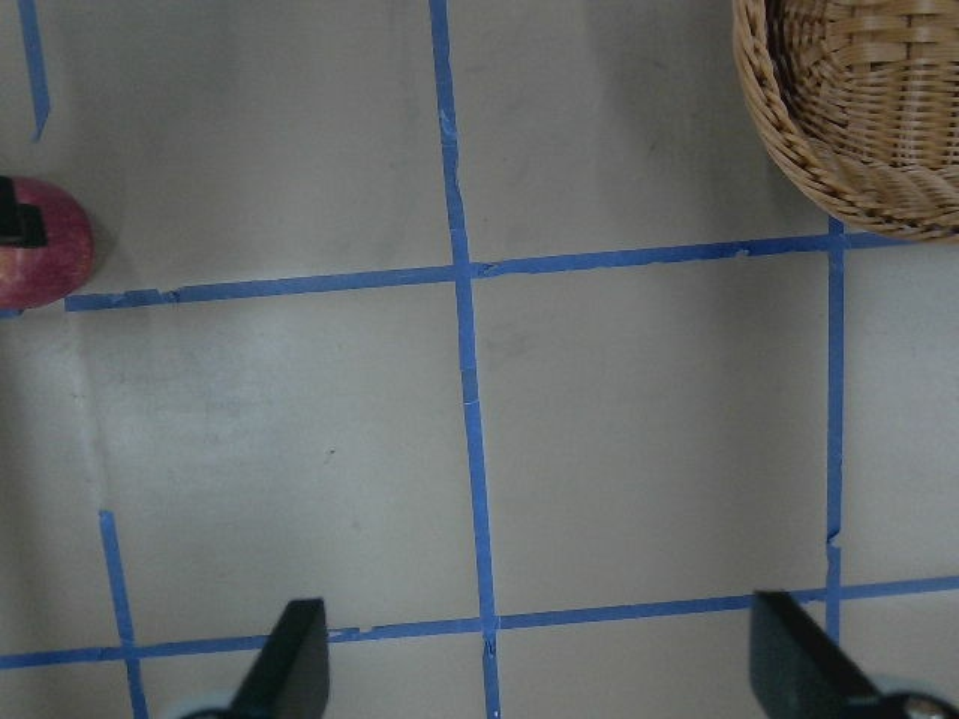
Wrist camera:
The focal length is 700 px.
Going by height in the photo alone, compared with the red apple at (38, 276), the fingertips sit lower.
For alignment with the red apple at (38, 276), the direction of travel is left.
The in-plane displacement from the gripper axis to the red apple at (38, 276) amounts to 10 inches to the left and 3 inches up.
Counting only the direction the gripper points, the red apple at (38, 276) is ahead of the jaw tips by 9 inches.
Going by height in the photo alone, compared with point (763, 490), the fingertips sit lower.
